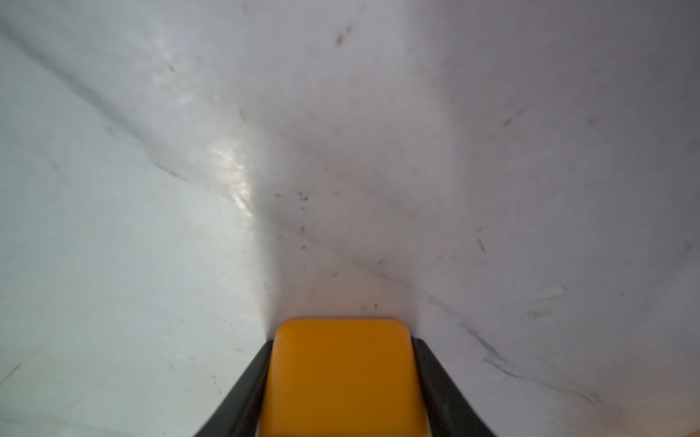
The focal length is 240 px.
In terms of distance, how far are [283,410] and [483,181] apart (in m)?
0.079

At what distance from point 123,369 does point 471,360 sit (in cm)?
14.5

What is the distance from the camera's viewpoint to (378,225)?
0.219ft

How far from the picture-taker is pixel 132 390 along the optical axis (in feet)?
0.357

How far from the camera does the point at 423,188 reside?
0.201 feet

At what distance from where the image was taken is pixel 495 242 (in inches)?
2.80

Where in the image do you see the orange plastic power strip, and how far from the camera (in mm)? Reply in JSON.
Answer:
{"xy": [341, 382], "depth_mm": 72}

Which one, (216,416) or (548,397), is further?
(548,397)

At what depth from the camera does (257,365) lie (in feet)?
0.259

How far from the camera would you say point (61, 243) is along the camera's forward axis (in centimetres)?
6.7

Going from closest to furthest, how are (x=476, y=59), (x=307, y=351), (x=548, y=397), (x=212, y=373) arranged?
1. (x=476, y=59)
2. (x=307, y=351)
3. (x=212, y=373)
4. (x=548, y=397)

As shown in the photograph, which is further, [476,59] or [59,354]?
[59,354]

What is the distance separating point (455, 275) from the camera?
0.255ft

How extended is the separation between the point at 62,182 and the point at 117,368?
0.269 ft

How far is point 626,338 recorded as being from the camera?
0.327 ft

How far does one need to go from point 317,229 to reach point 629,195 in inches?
3.27

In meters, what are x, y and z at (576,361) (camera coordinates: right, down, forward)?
(0.102, 0.060, 0.108)

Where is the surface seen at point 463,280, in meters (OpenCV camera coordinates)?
(0.038, 0.020, 0.079)
